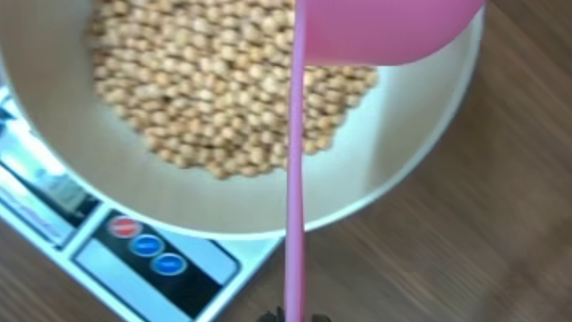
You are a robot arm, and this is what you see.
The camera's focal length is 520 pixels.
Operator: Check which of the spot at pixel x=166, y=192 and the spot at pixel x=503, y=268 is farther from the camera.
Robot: spot at pixel x=503, y=268
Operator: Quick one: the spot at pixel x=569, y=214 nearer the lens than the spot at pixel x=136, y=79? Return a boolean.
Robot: False
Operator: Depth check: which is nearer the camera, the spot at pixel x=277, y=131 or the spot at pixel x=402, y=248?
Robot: spot at pixel x=277, y=131
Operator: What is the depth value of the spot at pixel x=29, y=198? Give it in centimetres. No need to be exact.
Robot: 26
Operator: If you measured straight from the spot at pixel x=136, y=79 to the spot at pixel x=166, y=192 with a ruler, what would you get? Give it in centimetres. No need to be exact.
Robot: 5
